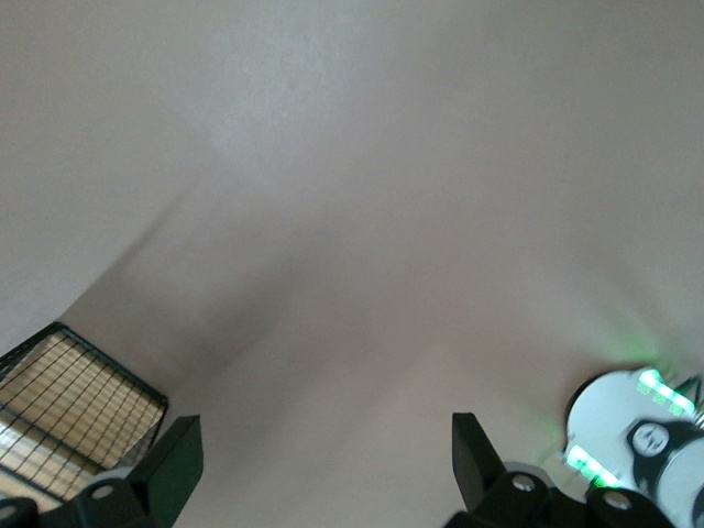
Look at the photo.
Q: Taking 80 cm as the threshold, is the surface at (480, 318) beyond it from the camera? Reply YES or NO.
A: NO
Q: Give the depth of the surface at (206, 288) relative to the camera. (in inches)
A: 19.5
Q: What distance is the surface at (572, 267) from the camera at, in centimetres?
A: 58.9
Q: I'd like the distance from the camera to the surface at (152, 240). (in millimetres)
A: 470
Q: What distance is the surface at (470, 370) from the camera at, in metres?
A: 0.593
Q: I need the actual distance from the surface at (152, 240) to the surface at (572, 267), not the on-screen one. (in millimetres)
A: 541
